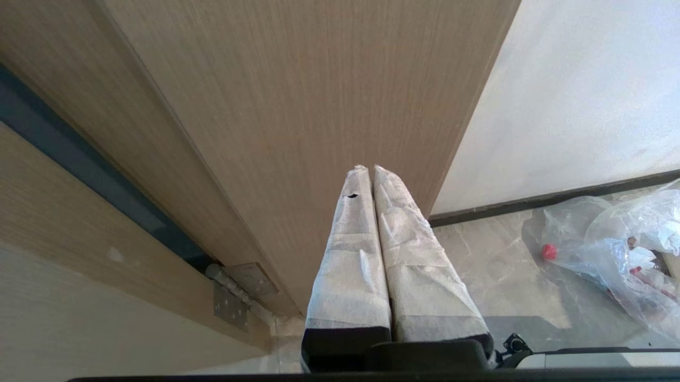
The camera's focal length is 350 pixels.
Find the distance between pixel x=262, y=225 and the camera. I'd estimate 324 mm.
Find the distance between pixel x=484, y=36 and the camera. I'd estimate 180 mm.
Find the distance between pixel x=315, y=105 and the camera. I'd estimate 205 mm.
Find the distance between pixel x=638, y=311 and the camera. I'd estimate 697 mm.
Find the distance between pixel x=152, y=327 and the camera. I'd estimate 323 mm.
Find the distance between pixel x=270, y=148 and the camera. I'd estimate 231 mm.
